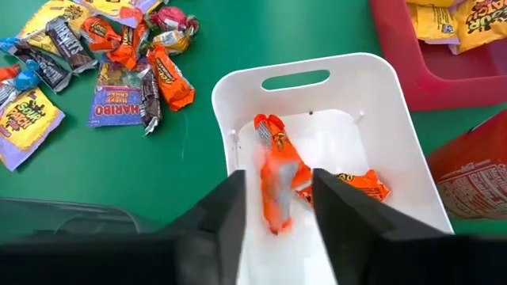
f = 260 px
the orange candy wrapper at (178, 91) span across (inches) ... 1
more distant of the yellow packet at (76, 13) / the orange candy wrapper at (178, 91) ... yellow packet
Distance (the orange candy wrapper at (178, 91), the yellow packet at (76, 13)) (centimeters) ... 21
